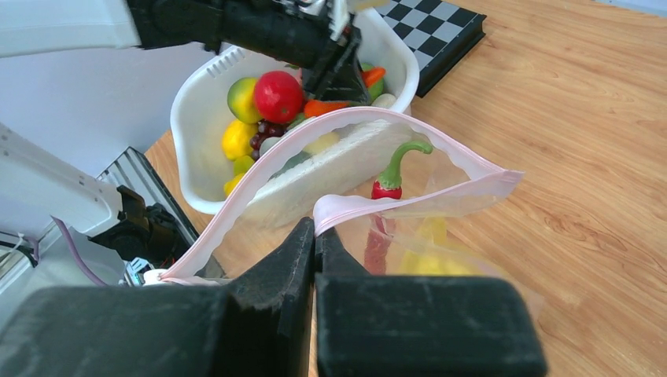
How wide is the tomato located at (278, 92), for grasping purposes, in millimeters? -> 78 mm.
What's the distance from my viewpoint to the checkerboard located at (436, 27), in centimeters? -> 55.7 cm.
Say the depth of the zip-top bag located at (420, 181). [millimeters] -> 489 mm.
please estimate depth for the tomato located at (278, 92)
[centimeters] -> 49.7 cm.
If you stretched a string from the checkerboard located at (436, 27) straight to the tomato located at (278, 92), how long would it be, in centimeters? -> 28.9 cm.
